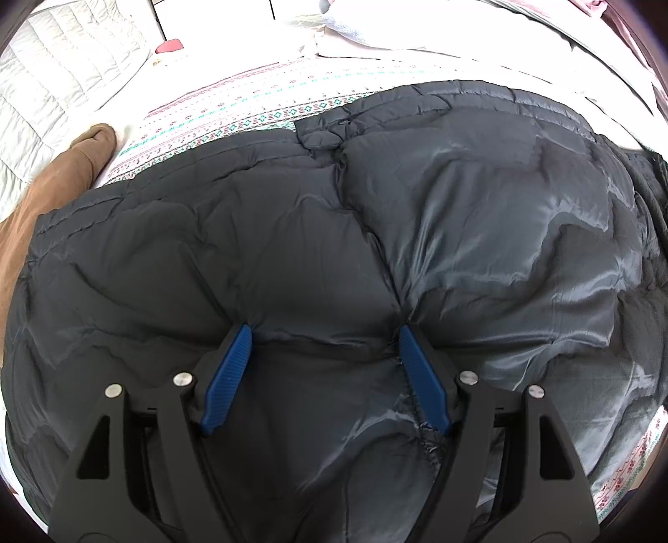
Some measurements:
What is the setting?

It looks like a bed with a white, colourfully patterned cover.

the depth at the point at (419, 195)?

The photo places the point at (419, 195) at a depth of 5.6 inches.

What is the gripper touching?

Black, puffy quilted fabric

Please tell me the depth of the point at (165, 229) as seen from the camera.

The camera's distance to the point at (165, 229) comes out to 5.9 inches.

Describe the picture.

Two black grippers with blue pads are at a shiny black padded item, like a puffer jacket, spread over patterned bedding, with something brown at the left.

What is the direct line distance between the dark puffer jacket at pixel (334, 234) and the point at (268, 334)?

A string stretched from the dark puffer jacket at pixel (334, 234) to the point at (268, 334) would measure 2.4 inches.

